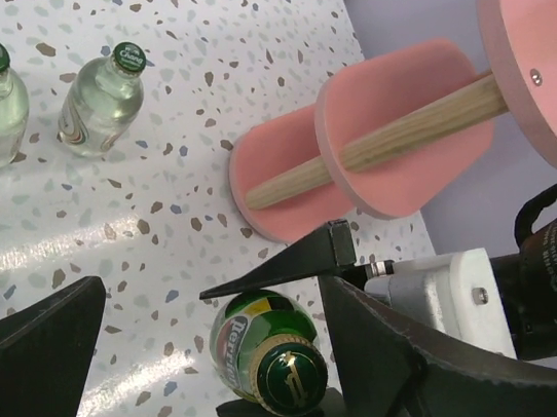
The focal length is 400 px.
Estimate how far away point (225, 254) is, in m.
0.530
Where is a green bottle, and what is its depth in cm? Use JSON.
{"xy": [265, 355], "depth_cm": 17.2}
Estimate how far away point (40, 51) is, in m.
0.456
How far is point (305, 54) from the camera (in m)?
0.711
